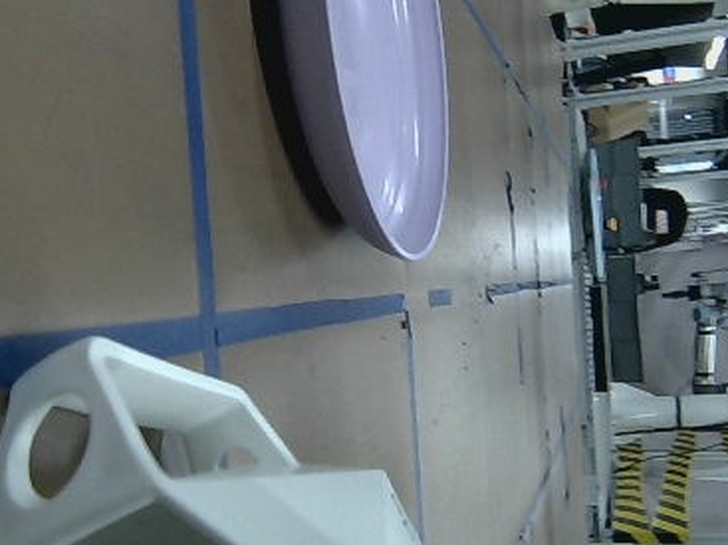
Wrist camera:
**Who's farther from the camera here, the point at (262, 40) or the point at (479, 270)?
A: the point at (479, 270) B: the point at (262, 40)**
A: the point at (479, 270)

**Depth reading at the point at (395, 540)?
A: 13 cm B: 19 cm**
B: 19 cm

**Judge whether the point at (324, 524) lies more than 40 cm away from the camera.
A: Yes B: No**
B: No

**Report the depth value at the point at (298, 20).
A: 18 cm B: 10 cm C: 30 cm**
C: 30 cm

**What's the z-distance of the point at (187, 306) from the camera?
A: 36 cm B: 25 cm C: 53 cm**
B: 25 cm

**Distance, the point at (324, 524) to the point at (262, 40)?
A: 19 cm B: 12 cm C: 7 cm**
A: 19 cm

